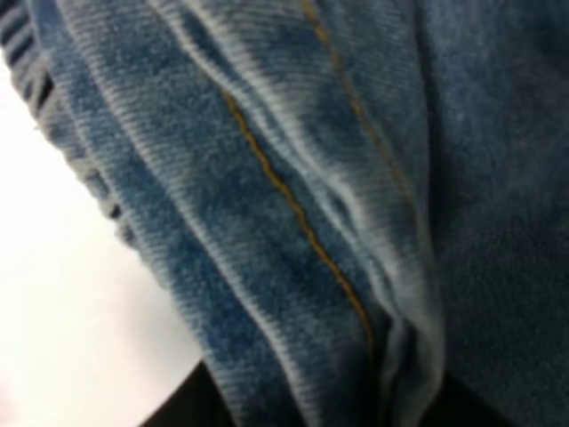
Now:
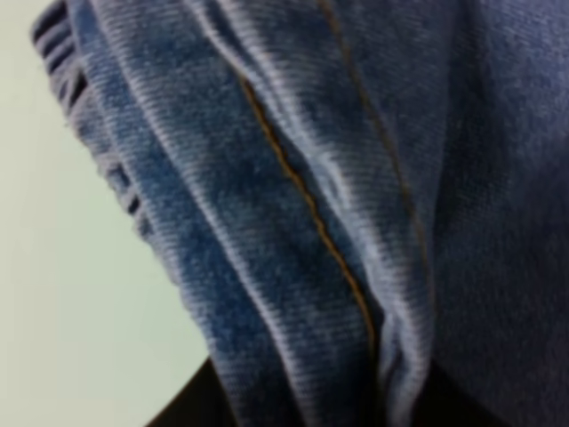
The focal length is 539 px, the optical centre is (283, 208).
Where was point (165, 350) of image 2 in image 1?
out of view
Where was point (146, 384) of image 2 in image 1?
out of view
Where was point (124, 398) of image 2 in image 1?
out of view
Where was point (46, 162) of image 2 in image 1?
out of view
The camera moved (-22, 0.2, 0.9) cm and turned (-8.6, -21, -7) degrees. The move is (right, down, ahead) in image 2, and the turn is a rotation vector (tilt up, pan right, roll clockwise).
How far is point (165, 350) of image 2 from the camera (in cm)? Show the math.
Match in image 1: out of view, so can't triangulate
Depth ≈ 15.9 cm
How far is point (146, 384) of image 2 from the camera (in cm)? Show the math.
Match in image 1: out of view, so can't triangulate
Depth ≈ 16.2 cm
